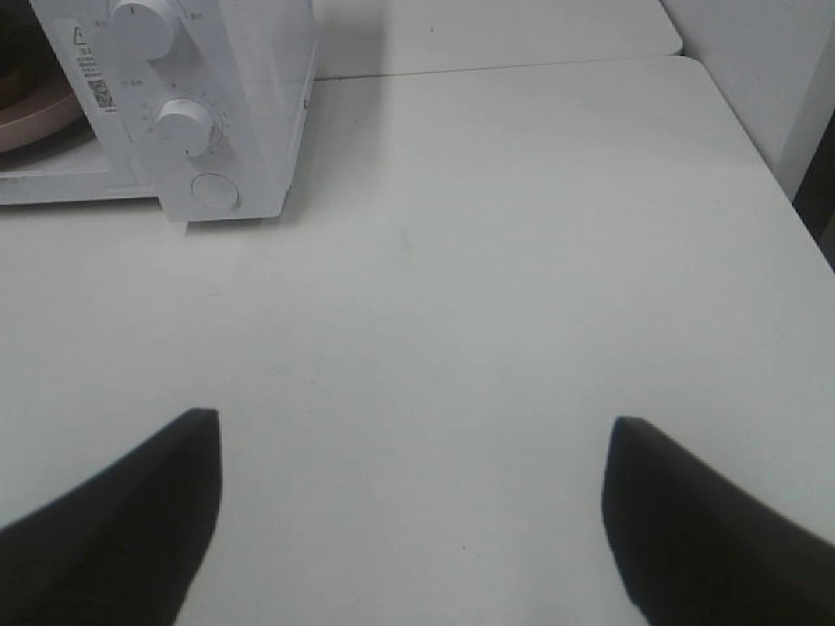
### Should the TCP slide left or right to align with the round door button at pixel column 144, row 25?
left

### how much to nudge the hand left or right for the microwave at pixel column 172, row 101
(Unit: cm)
left by 15.9 cm

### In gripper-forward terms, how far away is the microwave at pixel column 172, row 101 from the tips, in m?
0.367 m

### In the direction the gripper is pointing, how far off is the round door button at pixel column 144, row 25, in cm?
32.9 cm

